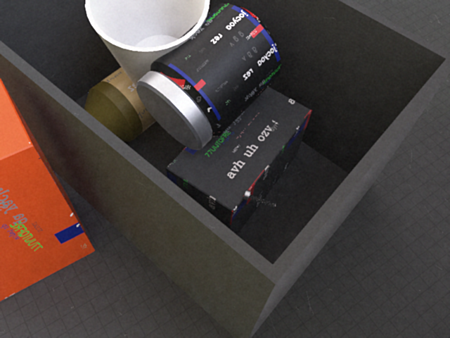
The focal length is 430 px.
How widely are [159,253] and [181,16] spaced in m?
0.204

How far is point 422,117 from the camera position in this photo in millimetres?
475

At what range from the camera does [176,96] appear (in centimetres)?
29.3

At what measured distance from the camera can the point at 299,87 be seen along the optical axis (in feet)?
1.297

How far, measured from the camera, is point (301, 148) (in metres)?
0.442

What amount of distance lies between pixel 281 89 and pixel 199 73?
0.140m

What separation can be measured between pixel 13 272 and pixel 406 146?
0.389 m

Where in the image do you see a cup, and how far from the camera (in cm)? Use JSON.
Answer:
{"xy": [144, 29], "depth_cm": 39.2}

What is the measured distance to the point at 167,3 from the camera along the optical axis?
371mm

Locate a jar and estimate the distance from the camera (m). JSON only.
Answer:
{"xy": [211, 76], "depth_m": 0.297}

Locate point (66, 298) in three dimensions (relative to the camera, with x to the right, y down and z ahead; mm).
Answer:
(-132, 107, 356)

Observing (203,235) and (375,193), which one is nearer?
(203,235)

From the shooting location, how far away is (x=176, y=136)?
1.131 feet

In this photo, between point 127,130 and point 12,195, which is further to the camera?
point 127,130

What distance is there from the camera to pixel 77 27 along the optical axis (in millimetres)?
402

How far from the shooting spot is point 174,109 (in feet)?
0.961

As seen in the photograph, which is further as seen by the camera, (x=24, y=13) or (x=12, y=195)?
(x=24, y=13)

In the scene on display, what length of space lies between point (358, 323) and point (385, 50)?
0.219 m

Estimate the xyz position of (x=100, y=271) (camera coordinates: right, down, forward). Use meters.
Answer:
(-0.107, 0.088, 0.369)
